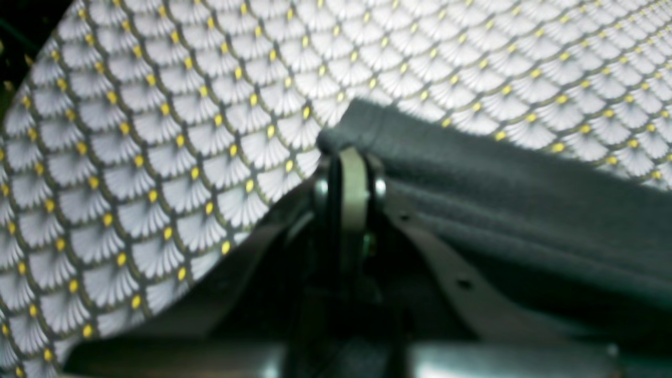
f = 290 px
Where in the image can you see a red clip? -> I don't see the red clip anywhere in the frame.
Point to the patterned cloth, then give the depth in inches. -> (158, 158), 7 inches
